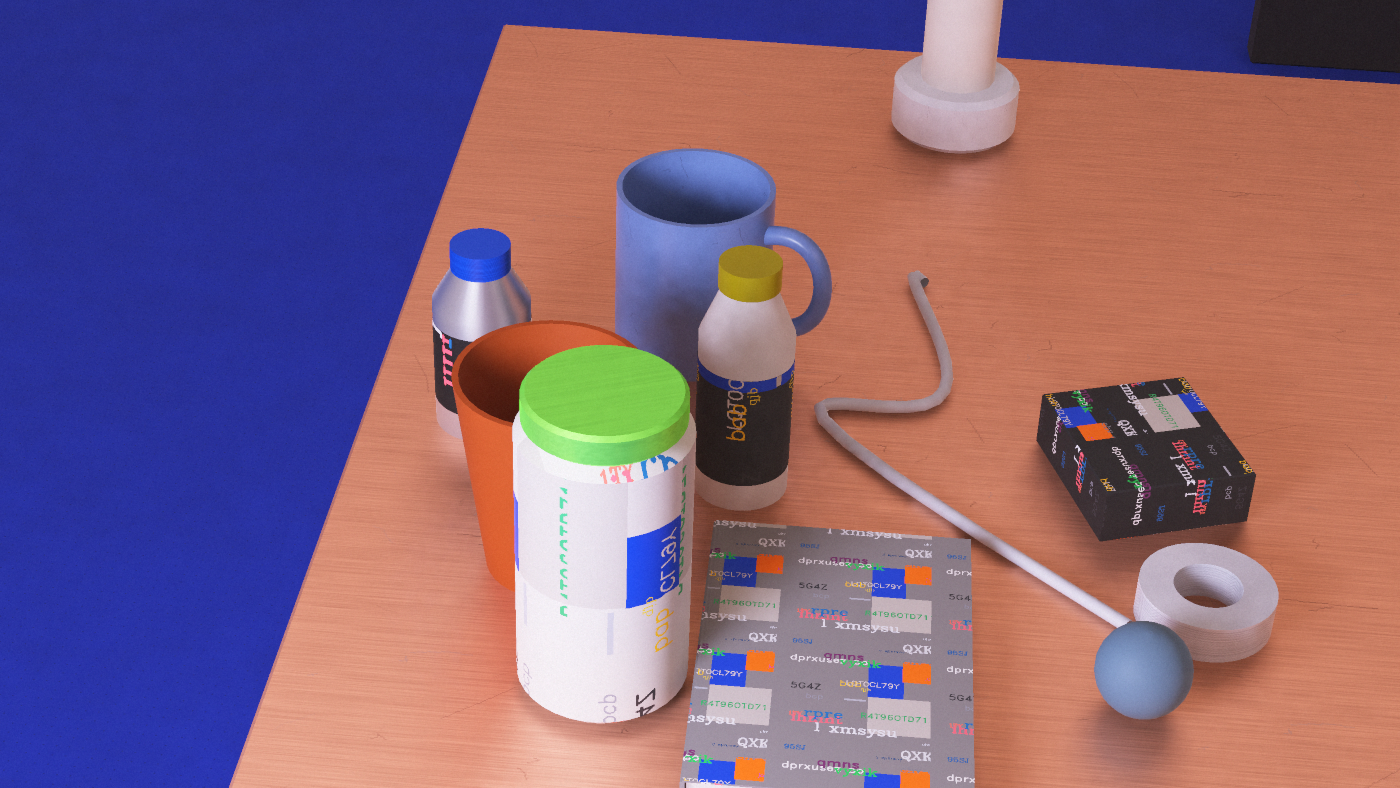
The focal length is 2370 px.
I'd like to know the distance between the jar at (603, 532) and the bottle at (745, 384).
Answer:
18 cm
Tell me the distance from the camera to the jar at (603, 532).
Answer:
96 cm
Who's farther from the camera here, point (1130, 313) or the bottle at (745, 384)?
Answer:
Point (1130, 313)
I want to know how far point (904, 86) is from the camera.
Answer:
146 cm
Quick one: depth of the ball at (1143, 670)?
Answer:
102 cm
